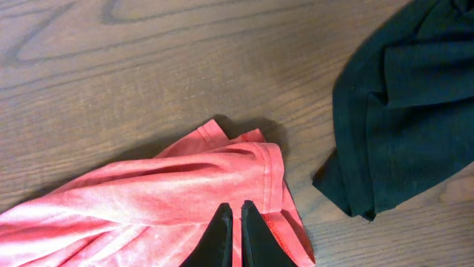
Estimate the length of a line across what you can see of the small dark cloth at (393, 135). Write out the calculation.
Real size ≈ 16.5 cm
Edges: (393, 17), (393, 207)
Apparent size = 207 - 17 = 190 px
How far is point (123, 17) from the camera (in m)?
0.263
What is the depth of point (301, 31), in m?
0.229
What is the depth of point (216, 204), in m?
0.222
